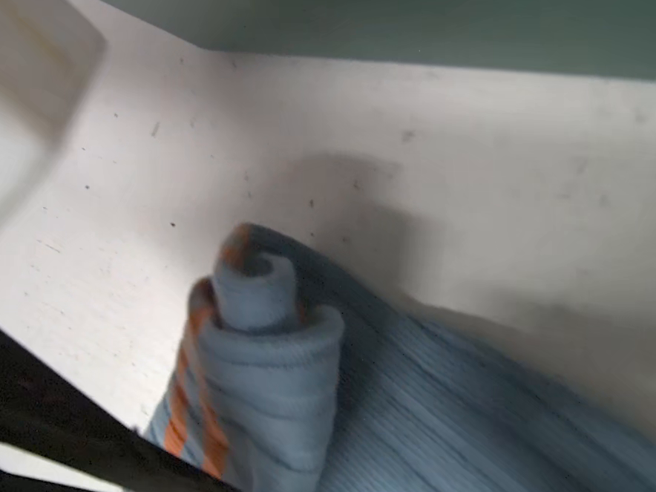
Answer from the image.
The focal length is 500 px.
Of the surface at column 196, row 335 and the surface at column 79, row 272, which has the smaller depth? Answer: The surface at column 196, row 335
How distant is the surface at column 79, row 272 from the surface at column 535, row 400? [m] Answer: Around 0.232 m
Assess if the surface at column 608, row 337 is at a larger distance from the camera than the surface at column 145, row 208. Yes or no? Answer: No
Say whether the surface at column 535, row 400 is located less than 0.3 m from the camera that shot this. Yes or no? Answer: Yes
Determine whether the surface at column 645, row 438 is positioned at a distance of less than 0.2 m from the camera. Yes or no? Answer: Yes
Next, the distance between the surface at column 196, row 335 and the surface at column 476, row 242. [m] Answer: Around 0.078 m
